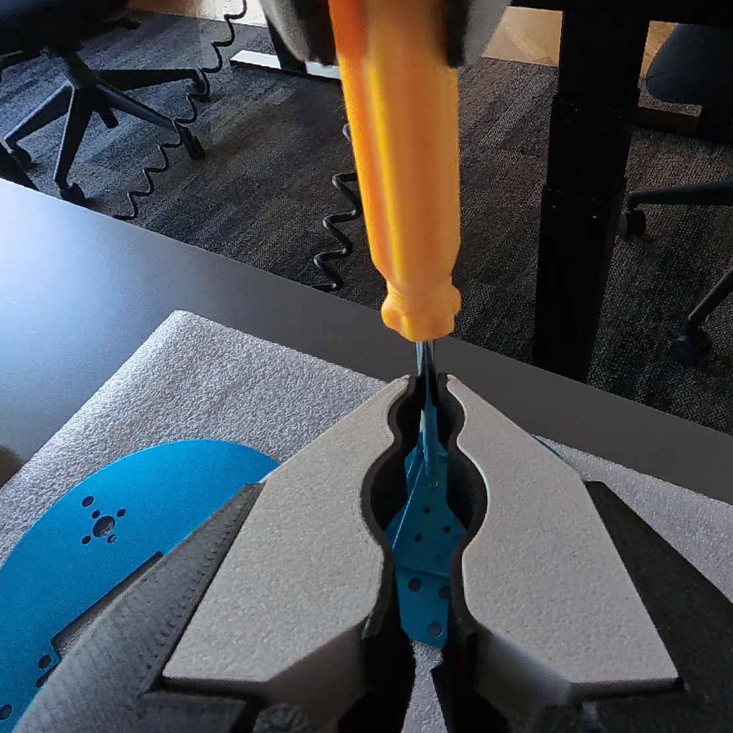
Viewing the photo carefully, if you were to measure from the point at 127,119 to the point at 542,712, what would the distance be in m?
2.405

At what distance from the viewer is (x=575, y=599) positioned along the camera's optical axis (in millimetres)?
67

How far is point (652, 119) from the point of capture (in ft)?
4.796

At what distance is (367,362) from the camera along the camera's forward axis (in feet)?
0.758

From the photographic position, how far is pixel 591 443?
181 mm

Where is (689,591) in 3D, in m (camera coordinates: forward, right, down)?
(0.066, 0.046, 0.032)

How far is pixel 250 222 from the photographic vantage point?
1.586 metres

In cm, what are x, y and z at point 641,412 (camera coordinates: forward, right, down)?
(18.3, 10.3, 1.8)

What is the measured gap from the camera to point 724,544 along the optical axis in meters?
0.145

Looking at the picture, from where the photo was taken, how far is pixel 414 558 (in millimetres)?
163

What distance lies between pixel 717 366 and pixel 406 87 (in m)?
1.120

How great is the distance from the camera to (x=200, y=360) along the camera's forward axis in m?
0.250

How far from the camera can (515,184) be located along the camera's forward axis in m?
1.453

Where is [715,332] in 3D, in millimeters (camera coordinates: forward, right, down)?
(1014, 720, -65)
